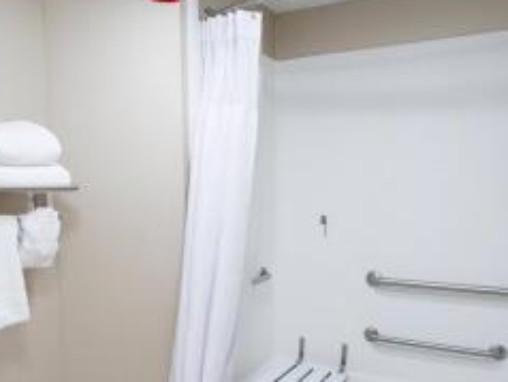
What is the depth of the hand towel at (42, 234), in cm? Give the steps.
Edge pixels: (40, 207), (40, 268)
Real size ≈ 20.2 cm
Apparent size = 268 - 207 = 61 px
Focal length ≈ 460 px
Depth = focal length * real size / apparent size = 460 * 20.2 / 61 = 152.3 cm
